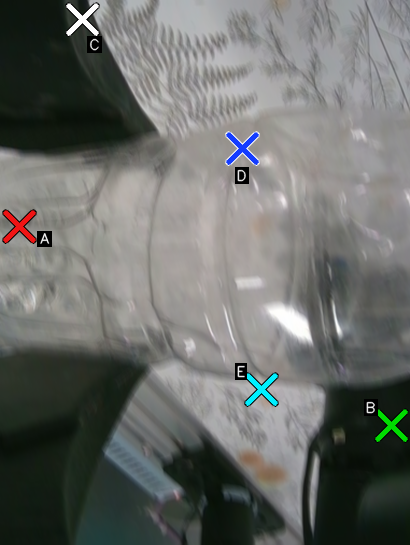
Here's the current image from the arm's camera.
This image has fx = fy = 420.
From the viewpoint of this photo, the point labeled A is 10.2 cm away.
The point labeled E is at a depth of 42.6 cm.
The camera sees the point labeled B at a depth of 19.9 cm.
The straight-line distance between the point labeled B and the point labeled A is 18.3 cm.
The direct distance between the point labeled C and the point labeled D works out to 3.9 cm.
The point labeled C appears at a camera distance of 7.3 cm.
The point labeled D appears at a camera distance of 8.8 cm.
